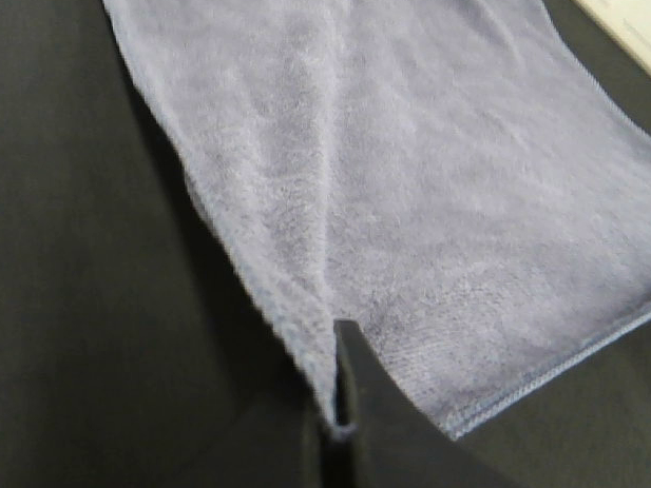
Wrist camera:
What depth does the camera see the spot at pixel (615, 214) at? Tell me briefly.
It's 294 mm away.

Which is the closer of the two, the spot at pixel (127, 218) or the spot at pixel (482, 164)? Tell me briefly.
The spot at pixel (127, 218) is nearer the lens.

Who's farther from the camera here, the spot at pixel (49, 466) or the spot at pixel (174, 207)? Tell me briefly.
Farther: the spot at pixel (174, 207)

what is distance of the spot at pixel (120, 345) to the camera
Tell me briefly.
The depth is 177 mm.

